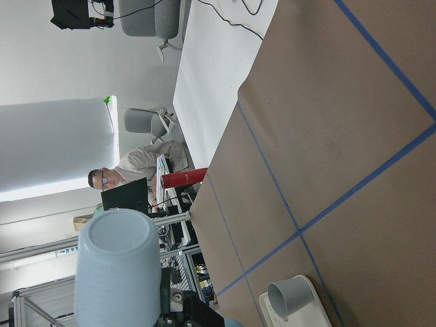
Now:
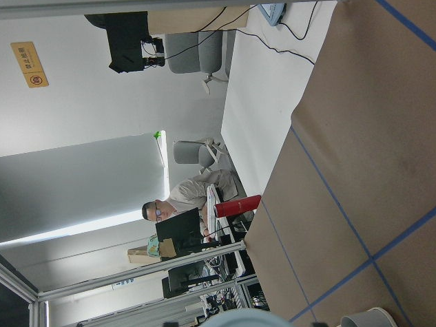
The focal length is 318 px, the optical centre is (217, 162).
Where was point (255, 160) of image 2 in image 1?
[204, 133]
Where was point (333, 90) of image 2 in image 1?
[276, 69]
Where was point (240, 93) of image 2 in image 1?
[193, 63]
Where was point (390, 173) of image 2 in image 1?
[320, 153]
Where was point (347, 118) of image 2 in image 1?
[287, 98]
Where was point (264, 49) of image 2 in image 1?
[219, 21]
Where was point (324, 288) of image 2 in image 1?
[257, 258]
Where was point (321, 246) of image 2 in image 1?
[257, 219]
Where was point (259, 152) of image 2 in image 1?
[208, 125]
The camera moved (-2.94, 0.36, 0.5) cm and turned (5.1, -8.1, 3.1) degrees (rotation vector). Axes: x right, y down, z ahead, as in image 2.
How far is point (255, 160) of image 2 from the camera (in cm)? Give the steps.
In image 1: (204, 133)
Lens distortion: small
Without the rotation = (204, 133) rotated by (-5.1, 8.1, -3.1) degrees = (248, 161)
Disparity in x = 248 − 255 = -7 px, too small to triangulate
Depth ≈ 146.6 cm
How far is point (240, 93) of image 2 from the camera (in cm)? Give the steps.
In image 1: (193, 63)
Lens distortion: small
Without the rotation = (193, 63) rotated by (-5.1, 8.1, -3.1) degrees = (234, 94)
Disparity in x = 234 − 240 = -6 px, too small to triangulate
Depth ≈ 149.1 cm
